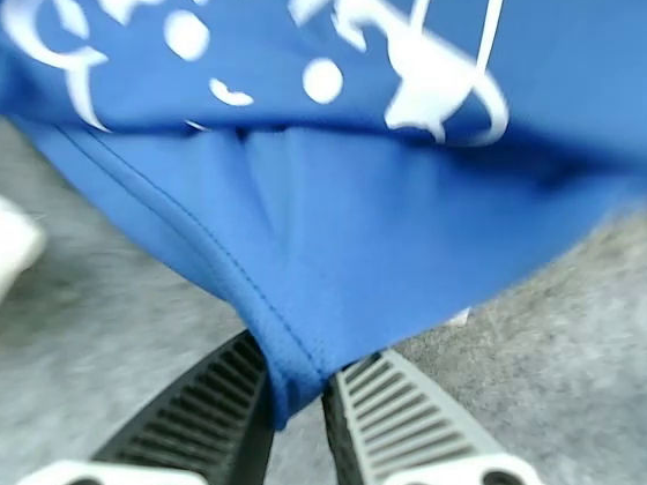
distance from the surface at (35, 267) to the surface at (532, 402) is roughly 196 millimeters
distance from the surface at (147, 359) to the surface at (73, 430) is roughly 39 millimeters
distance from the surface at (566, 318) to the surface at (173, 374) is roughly 153 millimeters
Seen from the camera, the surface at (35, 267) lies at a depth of 195 millimeters.
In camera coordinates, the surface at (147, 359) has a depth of 199 millimeters.
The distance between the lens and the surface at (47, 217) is 194 millimeters.
